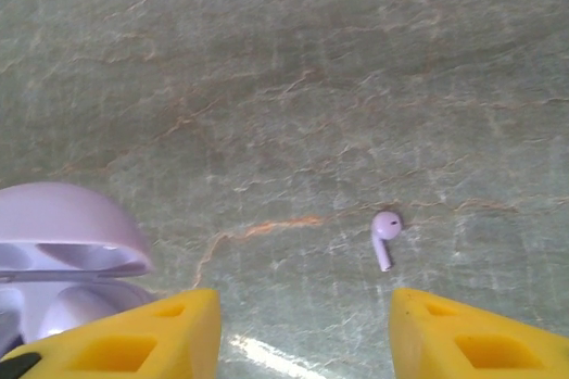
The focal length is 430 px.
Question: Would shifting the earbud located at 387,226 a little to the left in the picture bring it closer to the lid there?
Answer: Yes

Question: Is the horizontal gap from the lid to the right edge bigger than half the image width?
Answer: Yes

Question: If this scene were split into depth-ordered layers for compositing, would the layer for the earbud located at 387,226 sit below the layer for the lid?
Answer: Yes

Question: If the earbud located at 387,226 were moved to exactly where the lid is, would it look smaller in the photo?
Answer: No

